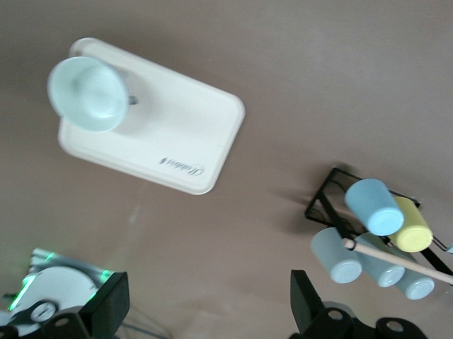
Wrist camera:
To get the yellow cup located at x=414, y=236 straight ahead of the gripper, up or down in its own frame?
Down.
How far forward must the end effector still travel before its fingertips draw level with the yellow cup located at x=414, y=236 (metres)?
0.280 metres.
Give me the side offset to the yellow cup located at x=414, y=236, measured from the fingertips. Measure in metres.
0.317 metres right.
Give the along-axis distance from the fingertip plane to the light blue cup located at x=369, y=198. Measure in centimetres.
29.6 centimetres.
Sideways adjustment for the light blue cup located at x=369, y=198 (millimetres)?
246 millimetres right.
